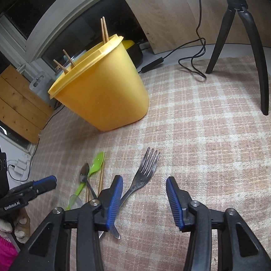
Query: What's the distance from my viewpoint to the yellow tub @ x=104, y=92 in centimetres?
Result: 17.2cm
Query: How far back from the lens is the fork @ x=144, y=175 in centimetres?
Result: 17.2cm
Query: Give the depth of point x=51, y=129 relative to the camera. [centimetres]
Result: 48.4cm
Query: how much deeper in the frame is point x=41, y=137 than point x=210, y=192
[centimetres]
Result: 40.6cm
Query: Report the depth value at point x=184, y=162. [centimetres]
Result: 15.6cm
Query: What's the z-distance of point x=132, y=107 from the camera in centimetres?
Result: 20.9cm
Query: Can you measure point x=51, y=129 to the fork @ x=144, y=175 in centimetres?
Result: 50.5cm
